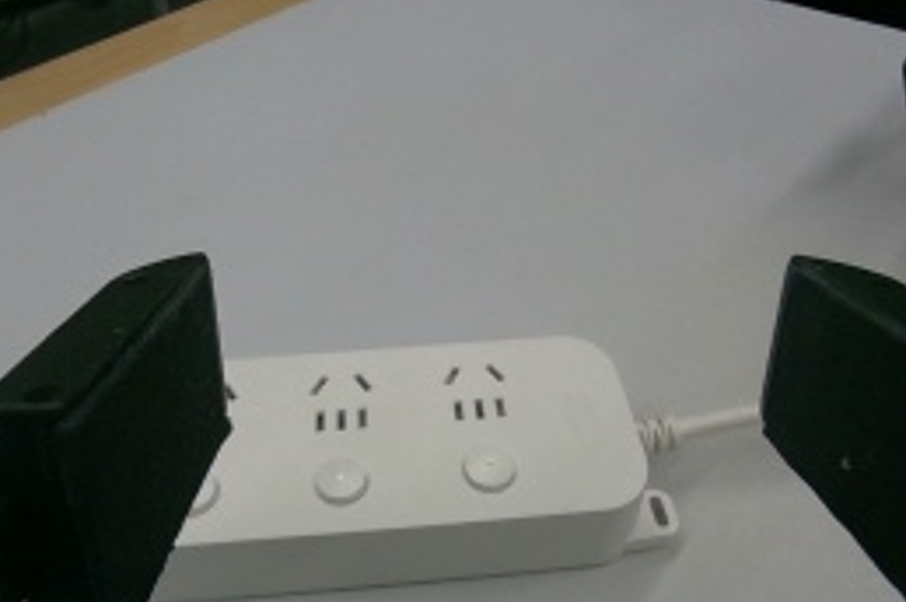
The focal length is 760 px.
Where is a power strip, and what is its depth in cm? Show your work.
Position in the image: (400, 456)
Opposite edges: (384, 351), (403, 582)
Span in the image = √((403 − 384)² + (582 − 351)²) = 232 px
Physical span ≈ 7.2 cm
Distance = focal length × physical span ÷ span in the image = 760 × 7.2 ÷ 232 = 23.6 cm
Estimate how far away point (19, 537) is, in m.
0.07
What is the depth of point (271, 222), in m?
0.35
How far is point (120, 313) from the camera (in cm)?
8.8
